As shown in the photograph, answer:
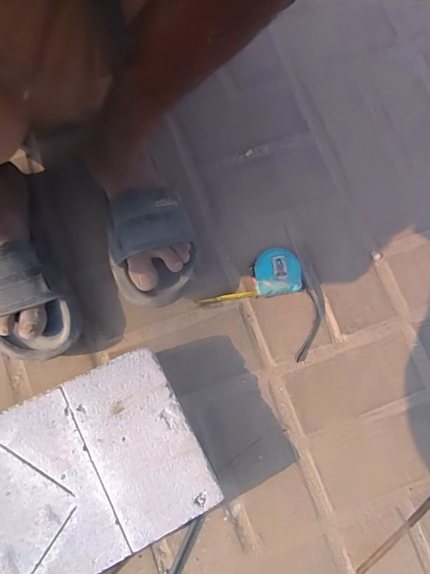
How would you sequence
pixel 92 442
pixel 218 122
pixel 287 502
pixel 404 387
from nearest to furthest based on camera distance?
pixel 92 442 < pixel 287 502 < pixel 404 387 < pixel 218 122

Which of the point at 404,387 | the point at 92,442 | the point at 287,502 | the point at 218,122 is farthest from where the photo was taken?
the point at 218,122

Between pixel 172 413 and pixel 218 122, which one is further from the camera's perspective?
pixel 218 122

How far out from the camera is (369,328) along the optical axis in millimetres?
562

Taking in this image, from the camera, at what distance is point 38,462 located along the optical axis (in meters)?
0.410

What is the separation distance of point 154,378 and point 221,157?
361 mm

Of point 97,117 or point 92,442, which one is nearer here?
point 92,442

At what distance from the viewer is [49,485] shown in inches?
15.89

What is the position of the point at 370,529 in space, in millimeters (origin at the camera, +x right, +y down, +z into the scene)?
(201, 313, 472)

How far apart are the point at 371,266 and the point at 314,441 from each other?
0.889 feet

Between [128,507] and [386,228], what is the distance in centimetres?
52.6

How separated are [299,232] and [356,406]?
0.871ft

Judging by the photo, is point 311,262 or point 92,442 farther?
point 311,262

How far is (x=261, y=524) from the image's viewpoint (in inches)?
18.52

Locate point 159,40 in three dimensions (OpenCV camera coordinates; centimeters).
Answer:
(-4.4, -19.0, 33.4)

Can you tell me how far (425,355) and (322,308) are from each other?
160 millimetres

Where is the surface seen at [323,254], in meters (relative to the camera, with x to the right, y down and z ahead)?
(0.162, -0.045, 0.595)

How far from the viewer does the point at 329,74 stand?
2.278 feet

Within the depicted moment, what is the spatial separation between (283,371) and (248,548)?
0.760ft

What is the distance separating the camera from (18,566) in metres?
0.376

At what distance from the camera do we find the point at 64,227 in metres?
0.564

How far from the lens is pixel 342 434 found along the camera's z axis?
20.21 inches

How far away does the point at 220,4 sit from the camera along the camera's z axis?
0.300 m
